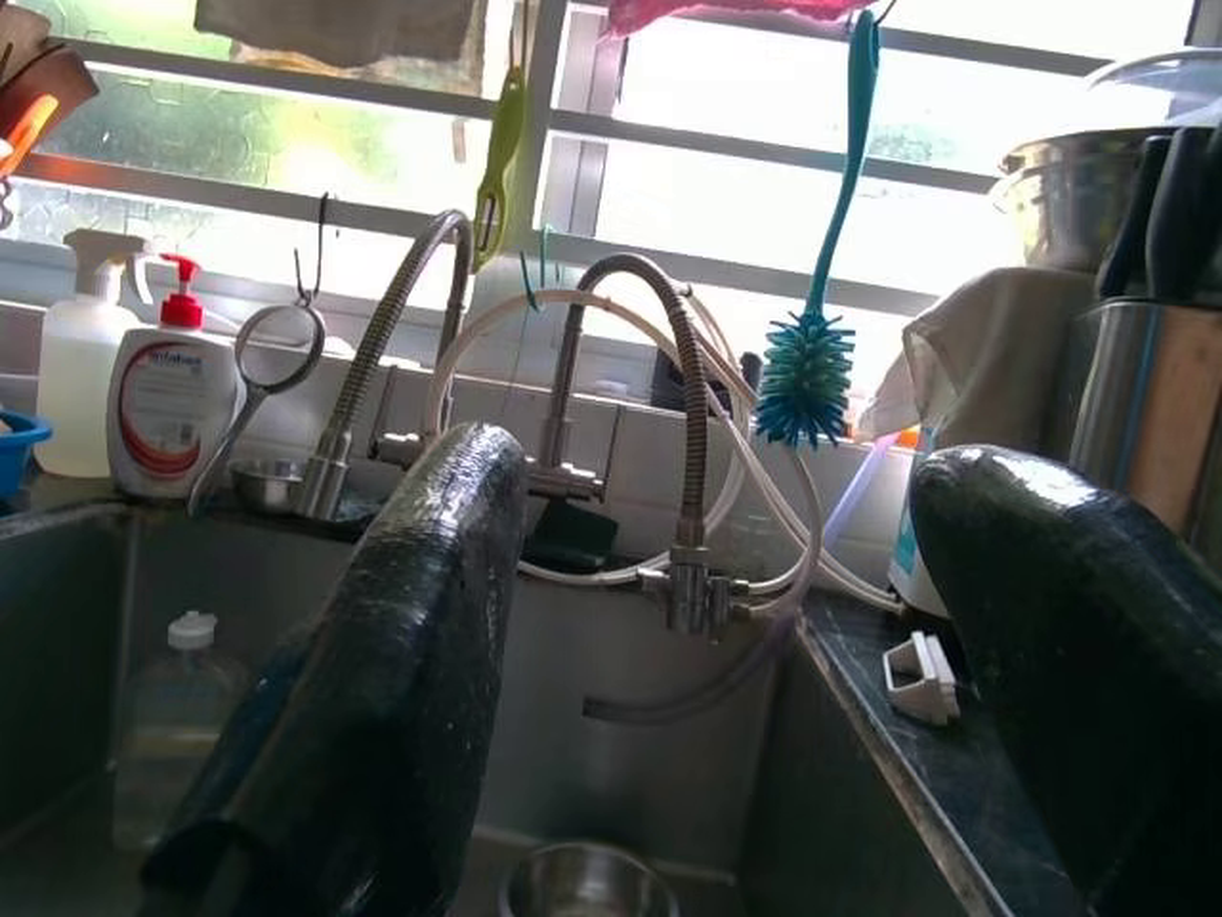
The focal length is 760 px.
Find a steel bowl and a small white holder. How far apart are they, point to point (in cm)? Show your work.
Steel bowl: at (575, 877), depth ≈ 54.2 cm
Small white holder: at (927, 698), depth ≈ 39.7 cm
Gap in the image plane ≈ 26.1 cm
Depth gap = 54.2 - 39.7 = 14.5 cm
Total distance = √(gap in the image plane² + depth gap²) = √(26.1² + 14.5²) = 29.9 cm
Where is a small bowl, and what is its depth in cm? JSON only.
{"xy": [264, 482], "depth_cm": 59.6}
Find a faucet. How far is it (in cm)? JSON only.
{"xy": [329, 463], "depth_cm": 41.7}
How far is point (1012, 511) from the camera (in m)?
0.079
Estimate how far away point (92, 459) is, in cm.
61.3
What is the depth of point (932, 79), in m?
0.644
